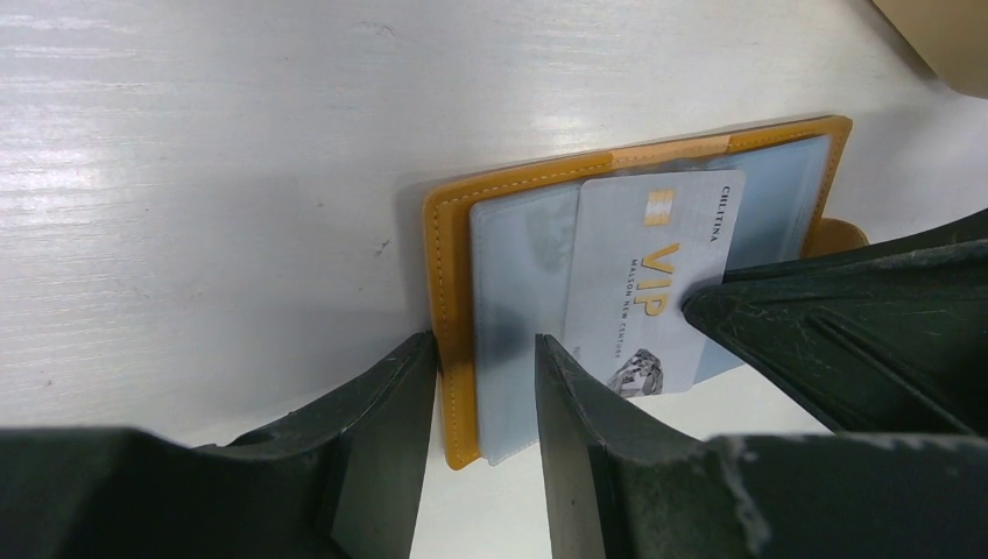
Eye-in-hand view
**When listing objects in order starting from the image's right edge, does the silvery VIP credit card at (653,268) come before or after the gripper?**
Before.

**Laying a cloth over one half of the frame, left or right, which half leaves the silvery VIP credit card at (653,268) covered?**
Right.

